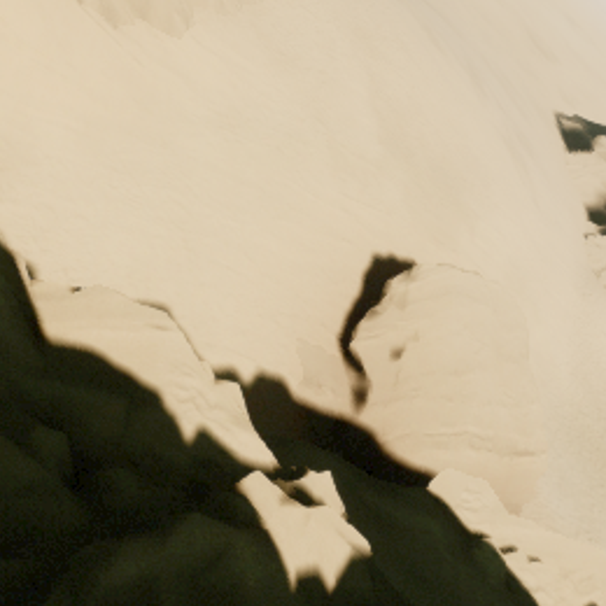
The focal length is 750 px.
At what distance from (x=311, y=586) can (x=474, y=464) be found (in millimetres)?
23584

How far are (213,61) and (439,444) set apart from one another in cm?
1744

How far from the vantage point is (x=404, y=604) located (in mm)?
10946

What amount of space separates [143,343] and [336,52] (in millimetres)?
32526

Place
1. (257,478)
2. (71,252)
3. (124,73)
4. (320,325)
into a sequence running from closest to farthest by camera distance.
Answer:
1. (257,478)
2. (71,252)
3. (124,73)
4. (320,325)

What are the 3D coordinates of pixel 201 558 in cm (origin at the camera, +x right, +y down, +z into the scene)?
(-94, 219, 683)

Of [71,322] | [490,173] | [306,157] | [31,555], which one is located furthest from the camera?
[490,173]

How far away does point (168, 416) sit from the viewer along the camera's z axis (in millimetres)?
9292

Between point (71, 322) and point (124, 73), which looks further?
point (124, 73)

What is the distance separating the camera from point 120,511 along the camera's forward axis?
767cm

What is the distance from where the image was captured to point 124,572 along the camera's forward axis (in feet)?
20.7

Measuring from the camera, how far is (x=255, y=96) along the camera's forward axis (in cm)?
3267

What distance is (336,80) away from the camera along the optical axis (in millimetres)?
37852

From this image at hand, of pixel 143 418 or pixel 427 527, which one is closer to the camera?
pixel 143 418

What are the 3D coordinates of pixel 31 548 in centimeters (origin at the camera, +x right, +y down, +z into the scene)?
(-245, 220, 669)

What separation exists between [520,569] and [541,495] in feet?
68.9

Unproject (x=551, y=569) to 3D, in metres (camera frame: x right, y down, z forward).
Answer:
(5.66, 6.26, 21.01)

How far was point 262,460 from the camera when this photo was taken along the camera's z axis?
1016 centimetres

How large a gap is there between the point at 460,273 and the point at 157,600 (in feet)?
89.2

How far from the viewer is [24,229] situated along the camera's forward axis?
896 inches

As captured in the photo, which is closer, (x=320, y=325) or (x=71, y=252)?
(x=71, y=252)

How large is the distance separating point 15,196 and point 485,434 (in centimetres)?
1965

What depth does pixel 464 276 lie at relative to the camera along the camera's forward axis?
3253 cm
